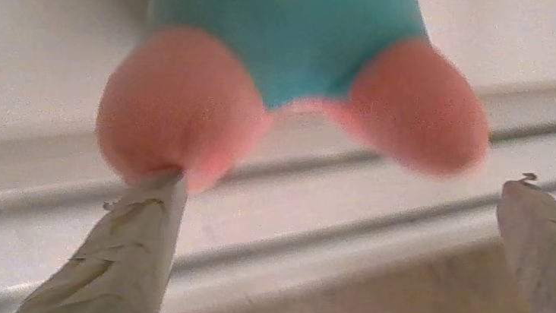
(1) From the camera, how far is the surface at (311, 271), in centimetres? No need to be exact.
Solution: 27 centimeters
(2) From the camera, how far is the surface at (5, 64), in centimetres? No need to be exact.
Solution: 19 centimeters
(3) From the camera, how far is the surface at (385, 128), in centimetres? No need to be exact.
Solution: 18 centimeters
(4) From the camera, how far is the surface at (444, 99), in centimetres? No need to be exact.
Solution: 17 centimeters
